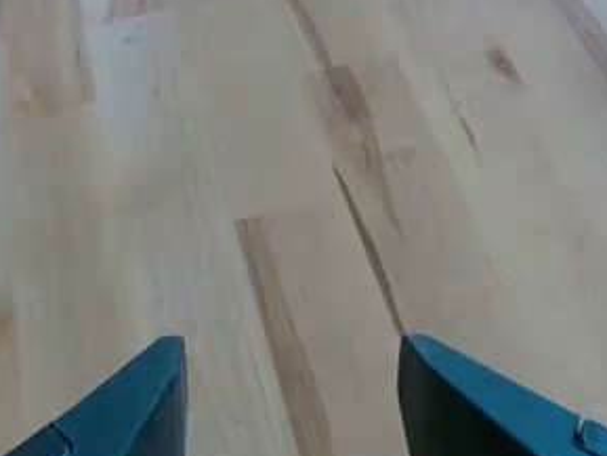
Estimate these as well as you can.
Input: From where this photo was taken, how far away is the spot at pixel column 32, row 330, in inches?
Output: 9.3 inches
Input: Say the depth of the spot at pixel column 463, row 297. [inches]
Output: 9.4 inches
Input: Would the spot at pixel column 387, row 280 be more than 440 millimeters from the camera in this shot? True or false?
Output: False
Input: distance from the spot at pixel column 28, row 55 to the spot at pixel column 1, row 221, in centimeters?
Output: 9.4 centimeters
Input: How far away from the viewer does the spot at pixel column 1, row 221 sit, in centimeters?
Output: 26.2 centimeters
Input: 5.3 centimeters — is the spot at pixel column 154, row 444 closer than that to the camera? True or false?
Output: False
